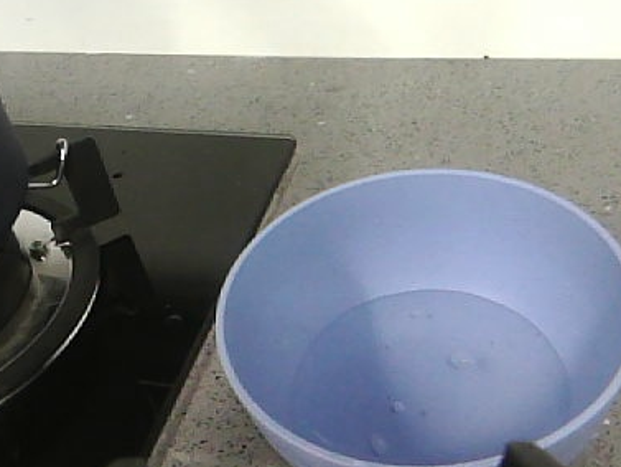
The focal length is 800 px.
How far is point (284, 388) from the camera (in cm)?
32.9
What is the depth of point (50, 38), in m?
0.602
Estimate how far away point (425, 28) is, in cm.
53.6
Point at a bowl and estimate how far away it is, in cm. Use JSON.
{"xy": [424, 319], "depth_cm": 34.9}
